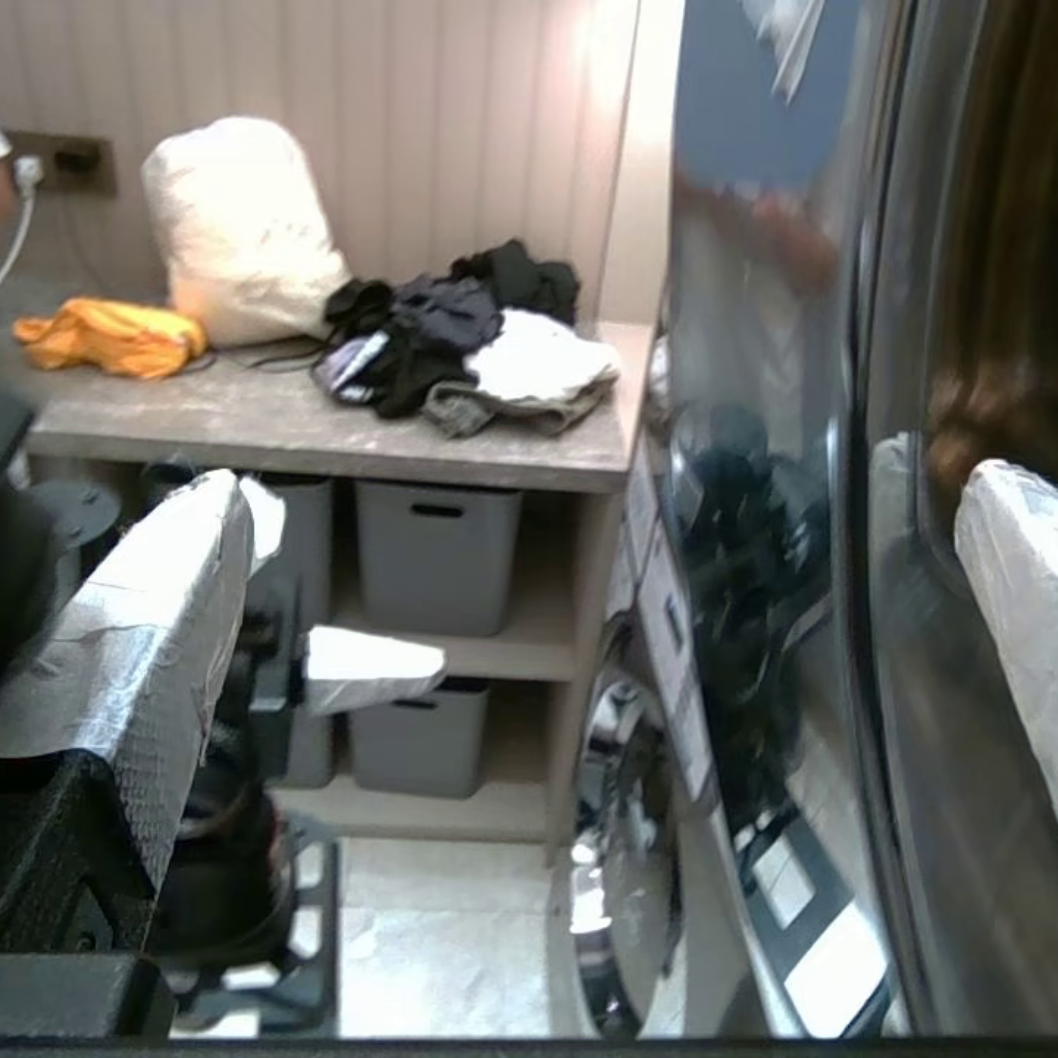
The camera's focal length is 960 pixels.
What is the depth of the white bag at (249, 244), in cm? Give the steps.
Actual size: about 32.0 cm
Endpoints: (220, 121), (273, 339)
Apparent size = sqrt((273 - 220)^2 + (339 - 121)^2) = 224 px
Distance = focal length * actual size / apparent size = 960 * 32.0 / 224 = 137.1 cm
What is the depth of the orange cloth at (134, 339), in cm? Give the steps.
Actual size: about 27.2 cm
Endpoints: (13, 328), (206, 346)
Apparent size = sqrt((206 - 13)^2 + (346 - 328)^2) = 194 px
Distance = focal length * actual size / apparent size = 960 * 27.2 / 194 = 134.6 cm
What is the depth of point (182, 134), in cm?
137.9
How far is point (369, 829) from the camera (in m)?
1.739
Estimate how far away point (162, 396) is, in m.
1.311
